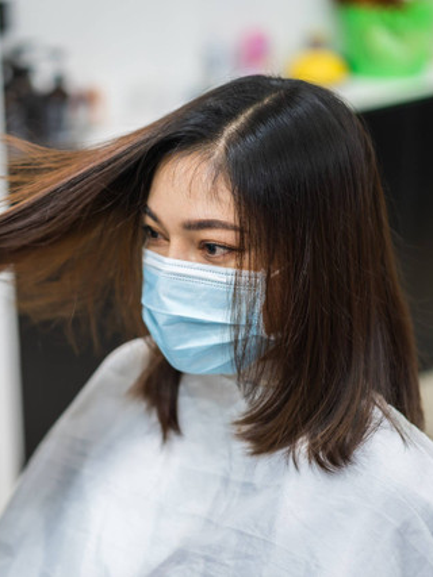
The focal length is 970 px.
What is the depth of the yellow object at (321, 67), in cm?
313.9
